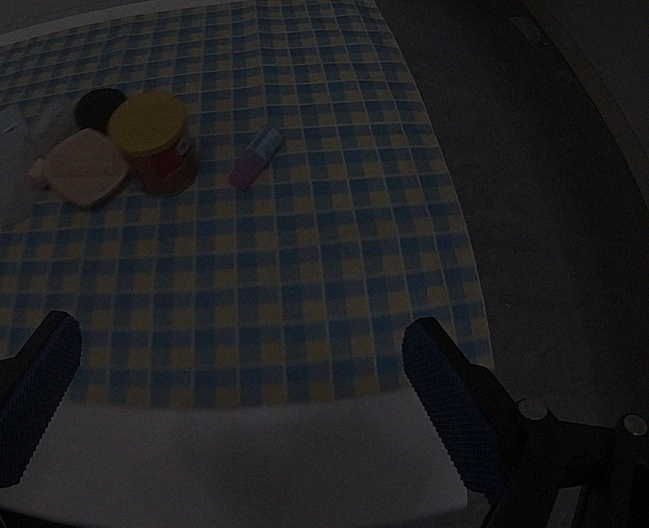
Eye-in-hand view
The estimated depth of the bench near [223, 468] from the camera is twenty-four centimetres.
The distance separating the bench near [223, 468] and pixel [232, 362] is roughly seven centimetres.
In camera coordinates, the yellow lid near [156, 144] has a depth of twenty-five centimetres.
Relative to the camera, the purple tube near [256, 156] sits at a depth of thirty-one centimetres.
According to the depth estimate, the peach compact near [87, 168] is twenty-nine centimetres from the camera.
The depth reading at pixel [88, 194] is twenty-eight centimetres.
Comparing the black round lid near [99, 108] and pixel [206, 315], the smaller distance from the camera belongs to pixel [206, 315].
